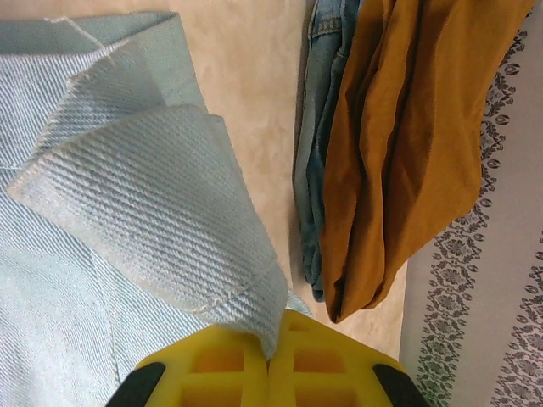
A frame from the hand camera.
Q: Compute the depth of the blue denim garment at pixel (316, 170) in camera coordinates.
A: About 0.320 m
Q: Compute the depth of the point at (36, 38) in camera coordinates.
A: About 0.170 m
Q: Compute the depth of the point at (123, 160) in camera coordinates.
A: About 0.070 m
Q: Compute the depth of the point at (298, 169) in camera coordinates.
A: About 0.324 m
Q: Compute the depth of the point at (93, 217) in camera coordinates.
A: About 0.071 m
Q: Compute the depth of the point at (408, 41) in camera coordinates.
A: About 0.248 m
